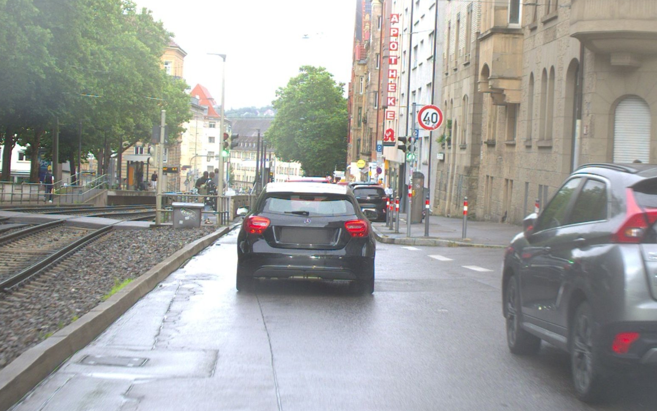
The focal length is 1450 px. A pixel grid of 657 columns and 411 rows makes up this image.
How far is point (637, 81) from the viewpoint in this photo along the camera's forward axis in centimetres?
3182

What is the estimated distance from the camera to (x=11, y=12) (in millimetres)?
56026

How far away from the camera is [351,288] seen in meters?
17.8

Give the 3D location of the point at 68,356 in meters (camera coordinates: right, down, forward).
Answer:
(-1.99, 1.15, 11.06)

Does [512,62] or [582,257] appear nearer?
[582,257]

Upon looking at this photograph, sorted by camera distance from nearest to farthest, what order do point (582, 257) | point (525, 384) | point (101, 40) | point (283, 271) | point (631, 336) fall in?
point (631, 336) < point (582, 257) < point (525, 384) < point (283, 271) < point (101, 40)

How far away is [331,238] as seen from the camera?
17.6m

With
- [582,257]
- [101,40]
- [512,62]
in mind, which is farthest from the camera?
[101,40]

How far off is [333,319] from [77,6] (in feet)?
207

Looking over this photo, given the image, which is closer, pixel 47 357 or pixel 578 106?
pixel 47 357

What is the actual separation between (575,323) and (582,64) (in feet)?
88.4

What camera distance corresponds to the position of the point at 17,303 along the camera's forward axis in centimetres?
1623

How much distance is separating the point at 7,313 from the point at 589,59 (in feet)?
72.3

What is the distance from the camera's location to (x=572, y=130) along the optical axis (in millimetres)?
36459

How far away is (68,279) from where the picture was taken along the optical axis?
20343 mm

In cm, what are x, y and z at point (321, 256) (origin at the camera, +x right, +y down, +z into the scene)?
(-8, 61, 1747)

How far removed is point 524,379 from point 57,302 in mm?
7130

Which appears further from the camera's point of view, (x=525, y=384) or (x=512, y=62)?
(x=512, y=62)

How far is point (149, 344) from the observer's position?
12.8m

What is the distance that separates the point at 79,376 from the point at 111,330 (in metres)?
2.85

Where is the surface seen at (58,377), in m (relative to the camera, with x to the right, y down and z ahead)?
(-1.96, 1.23, 10.47)

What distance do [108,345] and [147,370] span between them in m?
1.46

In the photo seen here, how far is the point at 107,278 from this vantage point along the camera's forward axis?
1965cm
